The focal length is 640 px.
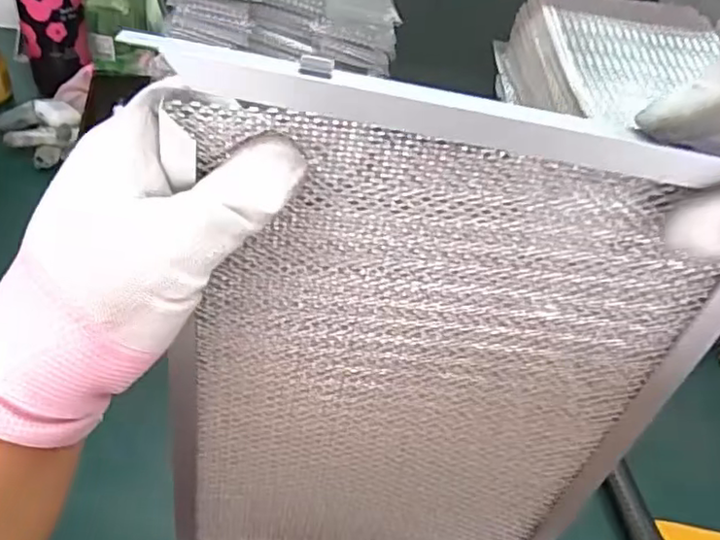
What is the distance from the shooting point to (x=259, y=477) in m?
0.331

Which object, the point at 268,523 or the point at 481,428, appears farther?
the point at 268,523

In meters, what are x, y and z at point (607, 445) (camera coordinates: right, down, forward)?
(0.109, 0.079, 0.303)

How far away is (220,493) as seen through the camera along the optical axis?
33.6cm

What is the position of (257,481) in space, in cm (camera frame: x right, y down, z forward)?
(-5.6, 11.3, 33.3)

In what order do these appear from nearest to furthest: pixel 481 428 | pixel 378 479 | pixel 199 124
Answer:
1. pixel 199 124
2. pixel 481 428
3. pixel 378 479

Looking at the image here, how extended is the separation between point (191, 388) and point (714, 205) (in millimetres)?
208

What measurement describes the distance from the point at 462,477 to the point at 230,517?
13.1cm

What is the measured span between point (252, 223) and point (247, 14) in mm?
439

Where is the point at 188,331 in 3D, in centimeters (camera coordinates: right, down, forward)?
(-7.2, 2.6, 25.5)

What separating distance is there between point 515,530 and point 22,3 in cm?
69.9

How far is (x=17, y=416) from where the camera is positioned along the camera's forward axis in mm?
192

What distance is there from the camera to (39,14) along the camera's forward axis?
26.42 inches

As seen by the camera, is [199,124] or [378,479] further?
[378,479]

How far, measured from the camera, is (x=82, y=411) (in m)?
0.211

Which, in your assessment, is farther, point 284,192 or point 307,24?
point 307,24

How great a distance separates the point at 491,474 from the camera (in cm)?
33.5

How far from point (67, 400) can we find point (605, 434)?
22.9cm

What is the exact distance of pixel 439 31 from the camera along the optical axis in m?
1.296

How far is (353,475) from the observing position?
0.345 m

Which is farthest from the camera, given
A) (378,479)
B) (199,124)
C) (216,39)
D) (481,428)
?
(216,39)

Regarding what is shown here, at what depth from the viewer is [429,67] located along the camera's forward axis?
4.375 feet

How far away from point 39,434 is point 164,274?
0.072 meters
